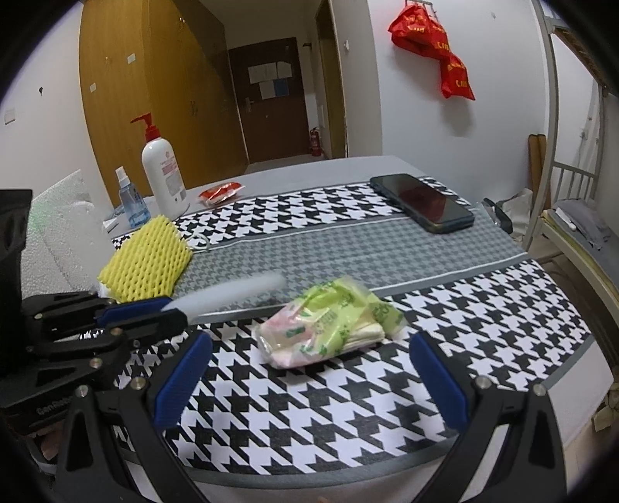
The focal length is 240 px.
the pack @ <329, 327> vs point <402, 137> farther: point <402, 137>
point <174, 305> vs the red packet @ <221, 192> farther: the red packet @ <221, 192>
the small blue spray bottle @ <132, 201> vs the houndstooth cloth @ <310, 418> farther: the small blue spray bottle
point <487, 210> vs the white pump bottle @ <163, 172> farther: point <487, 210>
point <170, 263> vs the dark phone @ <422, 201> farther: the dark phone @ <422, 201>
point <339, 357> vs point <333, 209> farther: point <333, 209>
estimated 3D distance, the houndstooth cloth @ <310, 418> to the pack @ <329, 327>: 6 centimetres
